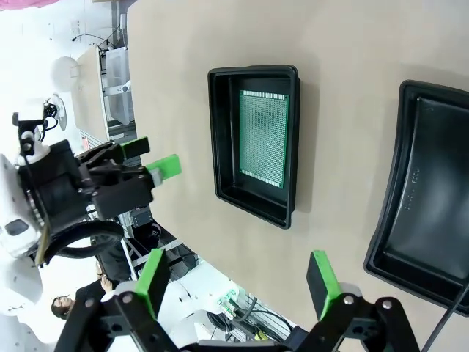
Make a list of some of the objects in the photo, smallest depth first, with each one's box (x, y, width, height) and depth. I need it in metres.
black plastic tray: [364, 81, 105, 227], 0.214 m
black plastic tray: [208, 65, 92, 164], 0.352 m
clear plastic bin: [106, 48, 28, 77], 1.665 m

